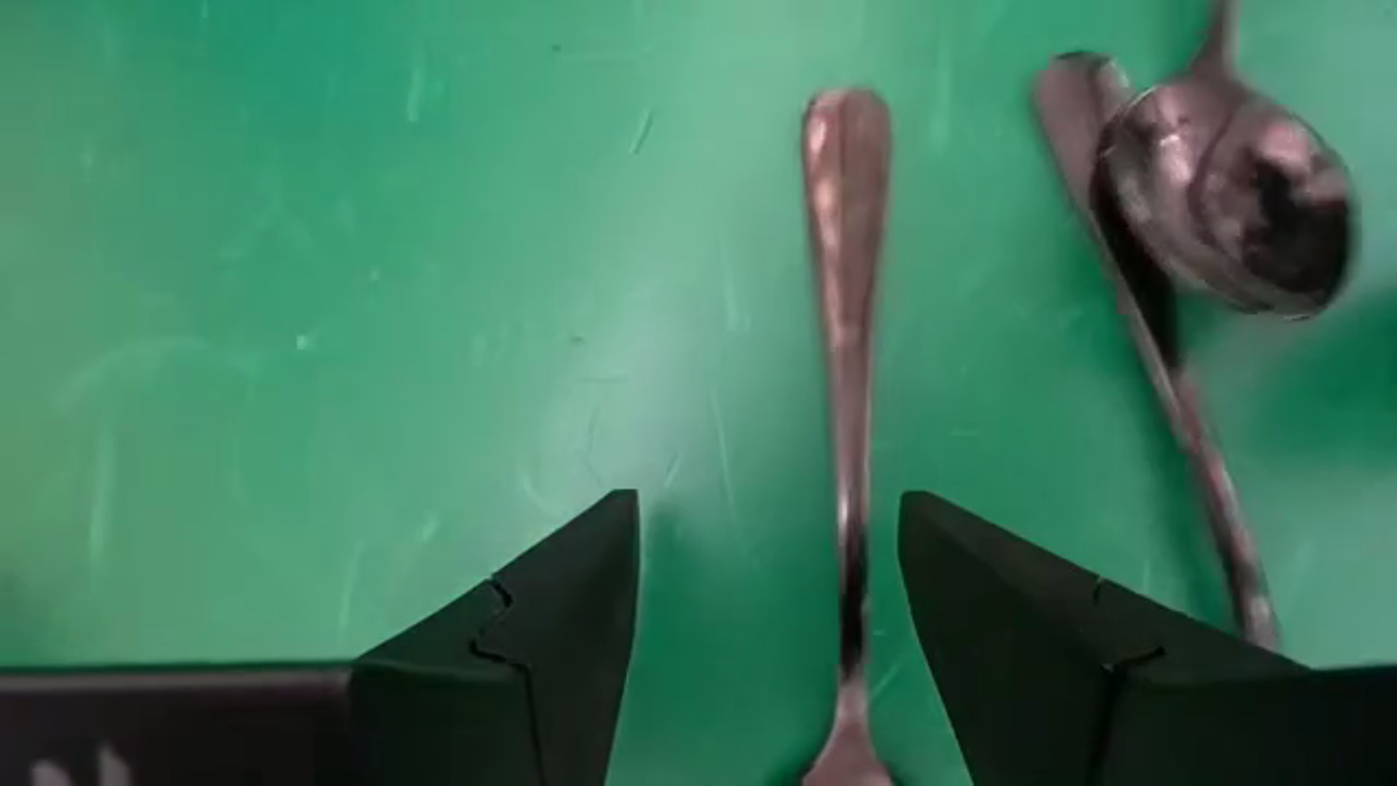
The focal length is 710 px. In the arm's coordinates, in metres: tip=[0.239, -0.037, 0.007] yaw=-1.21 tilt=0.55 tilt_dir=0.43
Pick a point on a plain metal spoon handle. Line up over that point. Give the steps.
Plain metal spoon handle: at (845, 328)
Where the gripper would land: (768, 525)
Offset right in the image ≈ 0.014 m
Offset up in the image ≈ 0.035 m
Image right, in the arm's axes = (cos(yaw), sin(yaw)) = (cos(-1.21), sin(-1.21)) = (0.353, -0.936)
Image up, in the arm's axes = (-sin(yaw), cos(yaw)) = (0.936, 0.353)
Move = offset right × image right + offset up × image up = 0.014 × (0.353, -0.936) + 0.035 × (0.936, 0.353) = (0.038, -0.001) m
Target = tip + move = (0.239, -0.037) + (0.038, -0.001) = (0.277, -0.038) m
Length of the move = √(0.038² + (-0.001)²) = 0.038 m
Lined up before moving (within 0.02 m)? 0.038 ≥ 0.02, so no
